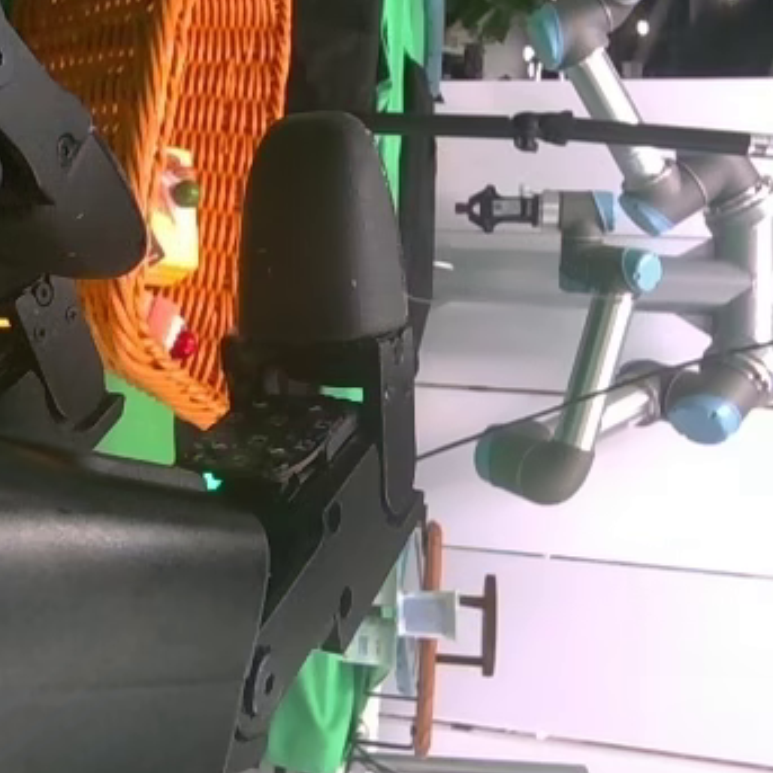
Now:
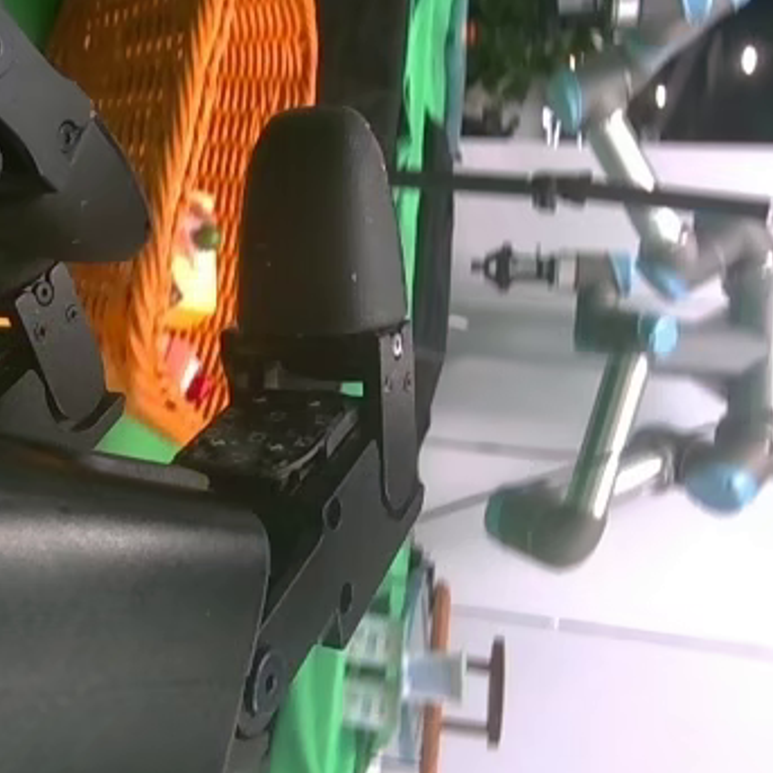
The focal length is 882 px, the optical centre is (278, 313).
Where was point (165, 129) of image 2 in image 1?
[138, 87]
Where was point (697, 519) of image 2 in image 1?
[682, 449]
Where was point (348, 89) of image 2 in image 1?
[324, 35]
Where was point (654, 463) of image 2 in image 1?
[640, 397]
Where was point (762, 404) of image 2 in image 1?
[745, 336]
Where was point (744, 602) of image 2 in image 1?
[729, 530]
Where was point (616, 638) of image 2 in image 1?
[605, 569]
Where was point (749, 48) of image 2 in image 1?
out of view
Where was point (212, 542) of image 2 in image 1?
on the gripper
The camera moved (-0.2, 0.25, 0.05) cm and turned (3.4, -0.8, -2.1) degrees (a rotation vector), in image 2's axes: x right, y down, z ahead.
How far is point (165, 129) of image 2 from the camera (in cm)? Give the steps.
Match in image 1: (138, 87)
Lens distortion: small
Corrected for the turn = (138, 87) rotated by (-3.4, 0.8, 2.1) degrees = (160, 138)
Parallax in y = 138 - 129 = 9 px, too small to triangulate
Estimated depth ~ 29.5 cm
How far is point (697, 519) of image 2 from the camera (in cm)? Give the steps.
Match in image 1: (682, 449)
Lens distortion: small
Corrected for the turn = (682, 449) rotated by (-3.4, 0.8, 2.1) degrees = (695, 520)
Parallax in x = 695 - 697 = -2 px, too small to triangulate
Estimated depth ~ 190.4 cm
